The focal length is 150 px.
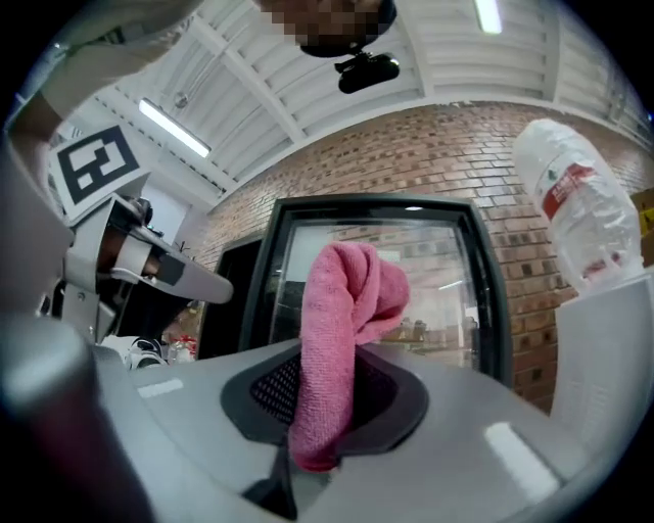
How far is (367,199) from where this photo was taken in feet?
0.767

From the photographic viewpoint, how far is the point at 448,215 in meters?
0.218

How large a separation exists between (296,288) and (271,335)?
0.077 m

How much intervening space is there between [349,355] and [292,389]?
4.2 cm

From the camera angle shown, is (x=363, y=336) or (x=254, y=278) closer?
(x=363, y=336)

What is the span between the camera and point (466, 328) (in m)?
0.162

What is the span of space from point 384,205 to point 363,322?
203 mm

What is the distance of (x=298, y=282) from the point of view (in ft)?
0.763

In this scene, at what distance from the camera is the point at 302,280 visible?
0.765 feet

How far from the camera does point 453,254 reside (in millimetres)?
202

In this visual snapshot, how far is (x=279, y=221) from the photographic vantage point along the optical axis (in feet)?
0.849

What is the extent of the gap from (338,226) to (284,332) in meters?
0.186

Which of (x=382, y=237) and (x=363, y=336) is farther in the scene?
(x=382, y=237)

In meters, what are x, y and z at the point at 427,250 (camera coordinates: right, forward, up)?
(0.151, 0.215, 0.019)

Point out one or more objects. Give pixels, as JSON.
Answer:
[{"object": "big clear bottle", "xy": [576, 205]}]

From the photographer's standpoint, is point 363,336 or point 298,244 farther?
point 298,244

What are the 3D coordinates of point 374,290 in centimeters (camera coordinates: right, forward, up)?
(3.0, 10.1, -1.9)

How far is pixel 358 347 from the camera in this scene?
88mm
